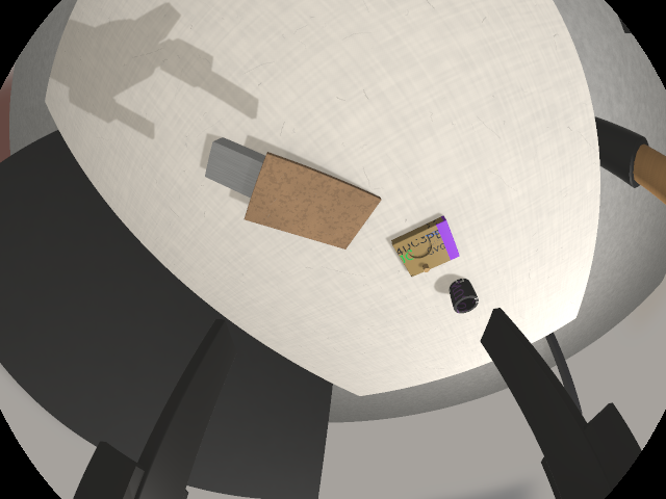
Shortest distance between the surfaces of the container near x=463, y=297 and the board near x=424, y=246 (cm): 5 cm
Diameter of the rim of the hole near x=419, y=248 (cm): 3 cm
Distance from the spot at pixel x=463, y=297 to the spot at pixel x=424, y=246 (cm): 9 cm
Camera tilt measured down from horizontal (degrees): 52°
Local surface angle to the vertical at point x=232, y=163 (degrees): 90°
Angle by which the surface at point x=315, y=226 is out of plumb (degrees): 75°
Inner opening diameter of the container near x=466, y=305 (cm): 3 cm
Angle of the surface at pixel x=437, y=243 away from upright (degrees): 89°
